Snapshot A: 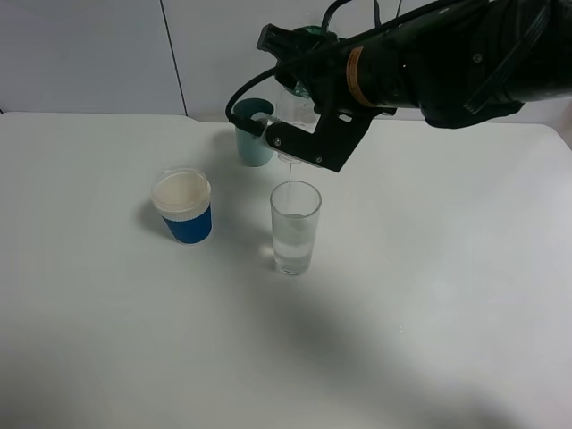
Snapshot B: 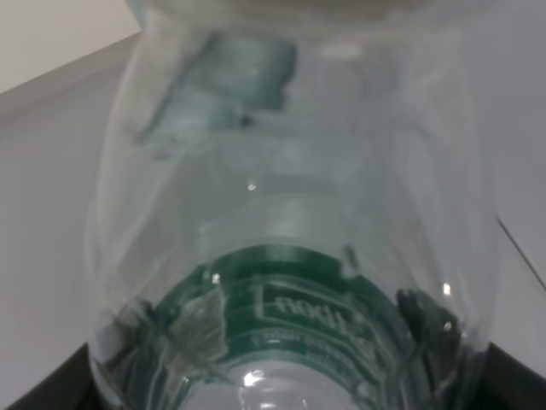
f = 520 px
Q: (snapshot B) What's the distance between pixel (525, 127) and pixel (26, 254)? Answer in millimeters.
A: The distance from pixel (525, 127) to pixel (26, 254) is 361 millimeters.
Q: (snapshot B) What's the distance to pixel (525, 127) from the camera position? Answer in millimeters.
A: Pixel (525, 127) sits 352 millimeters from the camera.
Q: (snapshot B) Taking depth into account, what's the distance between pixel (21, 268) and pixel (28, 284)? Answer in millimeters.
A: The segment joining pixel (21, 268) and pixel (28, 284) has a length of 13 millimeters.
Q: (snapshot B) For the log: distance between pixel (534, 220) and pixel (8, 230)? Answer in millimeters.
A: Pixel (534, 220) and pixel (8, 230) sit about 362 millimeters from each other.
